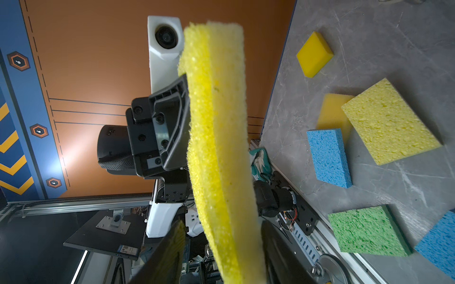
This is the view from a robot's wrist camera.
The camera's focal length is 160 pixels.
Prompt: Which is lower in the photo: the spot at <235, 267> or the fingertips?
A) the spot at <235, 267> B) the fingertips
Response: A) the spot at <235, 267>

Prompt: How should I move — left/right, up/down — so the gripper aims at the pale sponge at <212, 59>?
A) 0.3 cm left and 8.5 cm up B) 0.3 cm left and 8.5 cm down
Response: A) 0.3 cm left and 8.5 cm up

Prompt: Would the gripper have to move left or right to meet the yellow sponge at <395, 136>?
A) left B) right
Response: B) right

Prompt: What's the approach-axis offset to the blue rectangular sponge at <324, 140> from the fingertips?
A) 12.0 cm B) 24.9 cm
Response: B) 24.9 cm

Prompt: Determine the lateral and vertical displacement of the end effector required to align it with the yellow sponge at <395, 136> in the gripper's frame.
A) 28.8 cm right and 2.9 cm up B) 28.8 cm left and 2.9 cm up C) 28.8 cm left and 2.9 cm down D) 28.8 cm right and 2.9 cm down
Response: D) 28.8 cm right and 2.9 cm down

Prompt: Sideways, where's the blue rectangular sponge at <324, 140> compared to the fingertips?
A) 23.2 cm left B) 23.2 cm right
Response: B) 23.2 cm right

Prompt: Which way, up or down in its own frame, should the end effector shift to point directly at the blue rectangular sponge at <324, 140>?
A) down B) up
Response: A) down

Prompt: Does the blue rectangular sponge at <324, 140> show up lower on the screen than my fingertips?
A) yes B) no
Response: B) no

